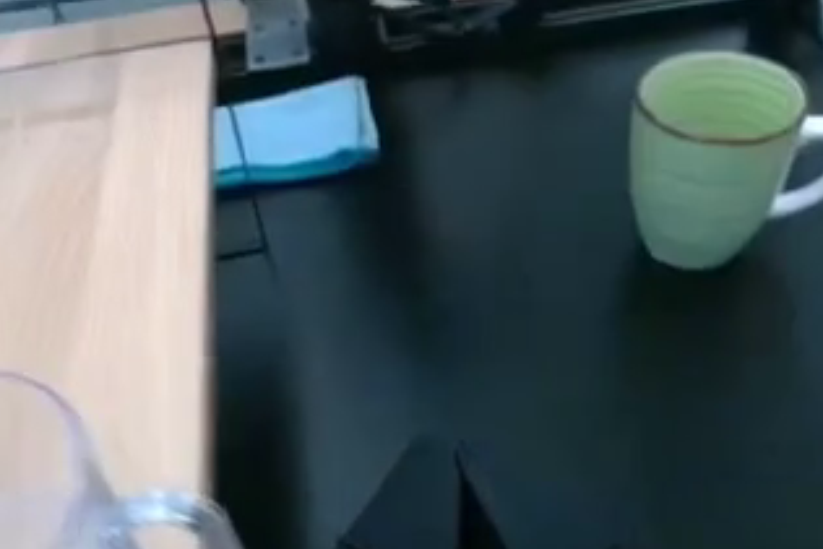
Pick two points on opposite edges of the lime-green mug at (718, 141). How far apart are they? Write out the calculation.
Actual size ~ 10.5 cm
Opposite edges: (668, 61), (767, 219)
Apparent size = sqrt((767 - 668)**2 + (219 - 61)**2) = 186 px
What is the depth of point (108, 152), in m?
0.404
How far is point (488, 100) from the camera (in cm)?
64.7
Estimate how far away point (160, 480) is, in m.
0.276
